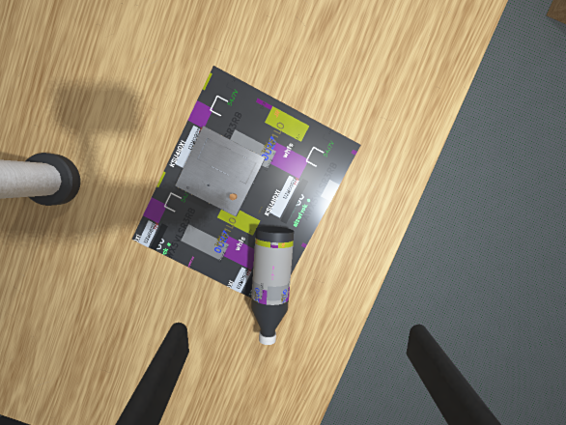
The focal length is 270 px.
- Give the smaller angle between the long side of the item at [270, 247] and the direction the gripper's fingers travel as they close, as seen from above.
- Around 87 degrees.
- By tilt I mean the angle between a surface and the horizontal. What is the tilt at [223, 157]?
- Around 0 degrees.
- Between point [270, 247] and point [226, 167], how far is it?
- Around 16.1 cm.
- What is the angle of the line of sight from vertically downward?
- Around 6 degrees.
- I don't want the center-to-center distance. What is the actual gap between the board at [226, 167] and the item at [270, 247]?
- Around 4.4 cm.
